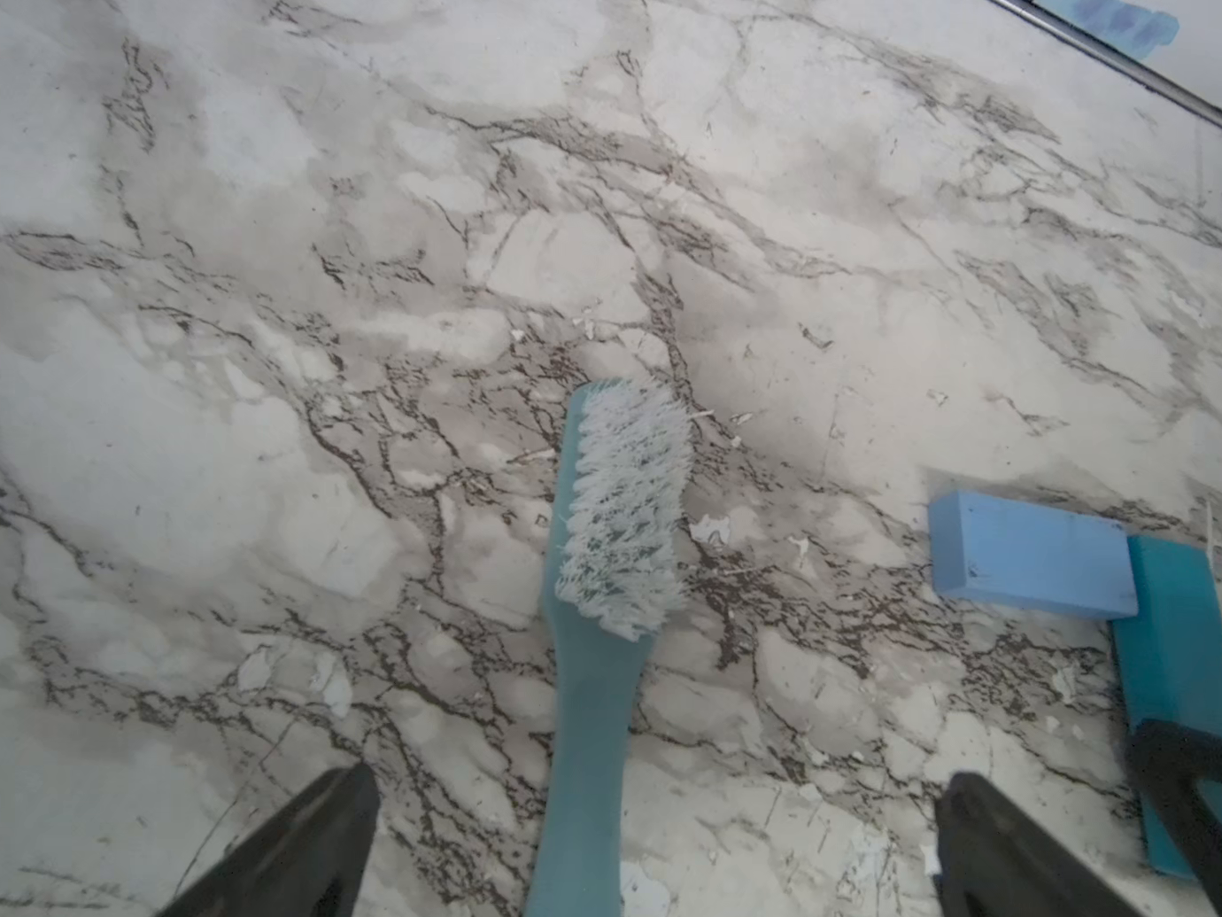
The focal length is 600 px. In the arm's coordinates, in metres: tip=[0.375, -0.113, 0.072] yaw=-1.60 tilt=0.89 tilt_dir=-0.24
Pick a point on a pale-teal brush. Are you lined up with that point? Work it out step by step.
Pale-teal brush: pixel (617, 514)
Spot straight below the gripper: (588, 767)
Gap right in the image ≈ 0.003 m
Gap up in the image ≈ 0.057 m
Image right, in the arm's axes = (cos(yaw), sin(yaw)) = (cos(-1.60), sin(-1.60)) = (-0.029, -1.000)
Image up, in the arm's axes = (-sin(yaw), cos(yaw)) = (1.000, -0.029)
Move = gap right × image right + gap up × image up = 0.003 × (-0.029, -1.000) + 0.057 × (1.000, -0.029) = (0.057, -0.005) m
Goal = tip + move = (0.375, -0.113) + (0.057, -0.005) = (0.432, -0.118) m
Length of the move = √(0.057² + (-0.005)²) = 0.057 m
Lined up (within 0.02 m)? 0.057 ≥ 0.02, so no
